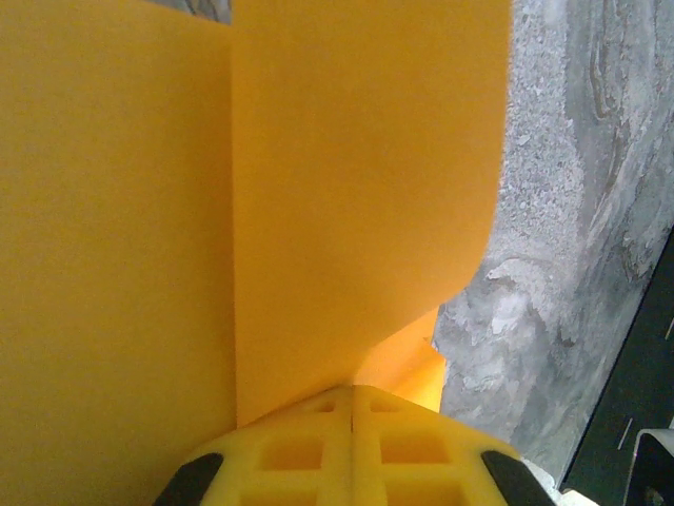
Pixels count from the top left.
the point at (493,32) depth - 3 inches
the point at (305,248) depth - 3 inches
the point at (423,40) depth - 3 inches
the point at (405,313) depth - 3 inches
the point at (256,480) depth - 2 inches
